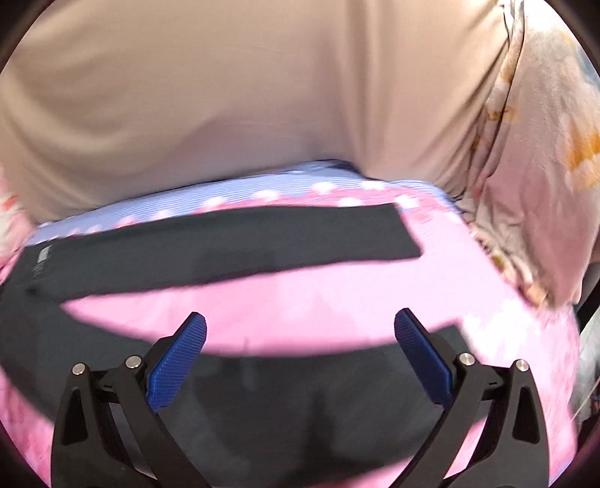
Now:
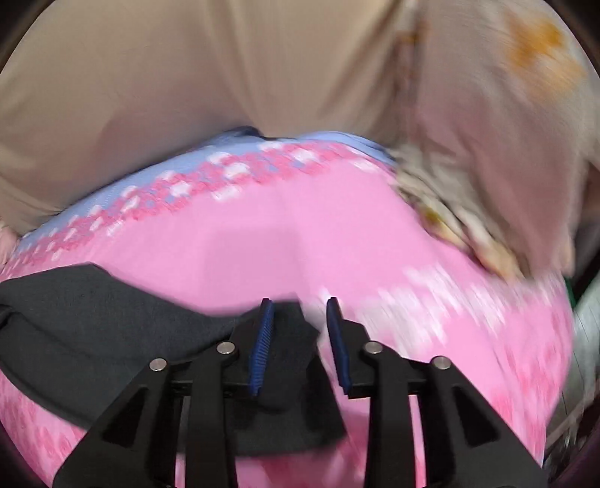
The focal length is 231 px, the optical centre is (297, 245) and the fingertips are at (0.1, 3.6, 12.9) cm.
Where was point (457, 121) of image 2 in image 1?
[523, 193]
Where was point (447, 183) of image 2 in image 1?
[507, 236]
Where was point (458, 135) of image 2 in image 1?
[521, 203]
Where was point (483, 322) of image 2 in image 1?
[528, 335]
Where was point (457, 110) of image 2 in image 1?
[525, 185]
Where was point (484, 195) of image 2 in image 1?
[530, 247]
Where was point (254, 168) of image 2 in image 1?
[367, 205]
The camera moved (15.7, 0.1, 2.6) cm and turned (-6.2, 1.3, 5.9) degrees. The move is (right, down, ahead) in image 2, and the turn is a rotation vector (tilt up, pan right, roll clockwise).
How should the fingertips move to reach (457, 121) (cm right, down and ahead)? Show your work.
Same point in image 1: (523, 193)
Lens distortion: too large to triangulate
Estimated depth ~ 19.2 cm
Right of the camera ~ 18.7 cm
Down from the camera ~ -14.6 cm
Offset = (right, down, depth) - fingertips = (18.7, -14.6, 19.2) - (0.1, 3.6, 12.9) = (18.6, -18.2, 6.3) cm
Between the fingers? no
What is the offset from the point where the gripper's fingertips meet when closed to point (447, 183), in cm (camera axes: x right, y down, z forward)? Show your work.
Same point in image 1: (507, 236)
Lens distortion: too large to triangulate
Estimated depth ~ 25.2 cm
Right of the camera ~ 20.0 cm
Down from the camera ~ -8.3 cm
Offset = (right, down, depth) - fingertips = (20.0, -8.3, 25.2) - (0.1, 3.6, 12.9) = (19.9, -11.9, 12.3) cm
Between the fingers? no
